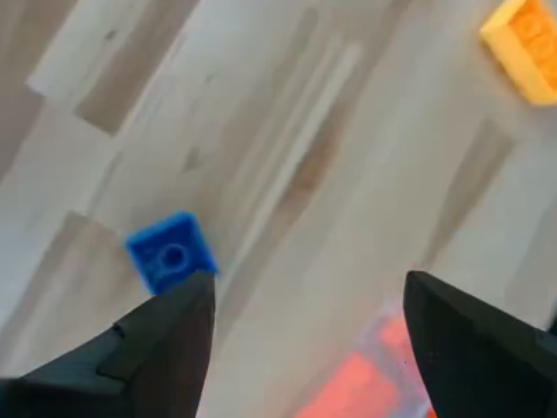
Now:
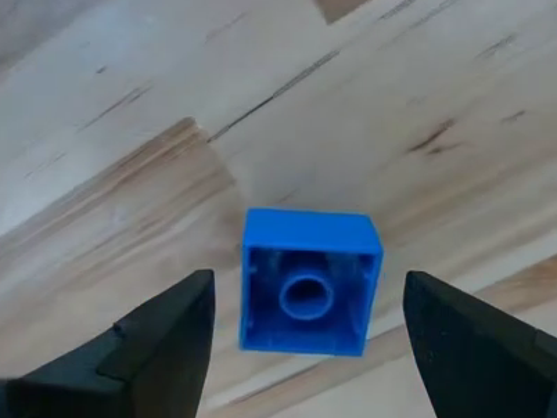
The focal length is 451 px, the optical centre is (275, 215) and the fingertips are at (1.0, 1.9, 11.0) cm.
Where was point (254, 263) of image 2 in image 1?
[139, 255]
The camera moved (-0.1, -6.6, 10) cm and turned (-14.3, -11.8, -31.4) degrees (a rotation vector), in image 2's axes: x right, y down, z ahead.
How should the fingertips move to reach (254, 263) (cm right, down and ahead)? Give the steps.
Same point in image 1: (139, 255)
Lens distortion: small
With the camera's turn undone = (139, 255) rotated by (14.3, 11.8, 31.4) degrees = (259, 96)
Shift in y = 96 − 263 = -167 px
Pixels from centre = 96 − 215 = -119 px
Depth = (focal length × move down − pixels from centre × move ahead) / shift = (451 × (-6.6) − (-119) × 10) / (-167) = (-2976.6 − (-1190)) / (-167) = -1786.6 / (-167) = 10.7 cm
Right of the camera = (x − centre x) × depth / focal length = (254 − 275) × 10.7 / 451 = -0.5 cm
Down from the camera = (y − centre y) × depth / focal length = (263 − 215) × 10.7 / 451 = 1.1 cm
Offset = (right, down, depth) − fingertips = (-0.5, 1.1, 10.7) − (1.0, 1.9, 11.0) = (-1.5, -0.8, -0.3) cm
Between the fingers? yes
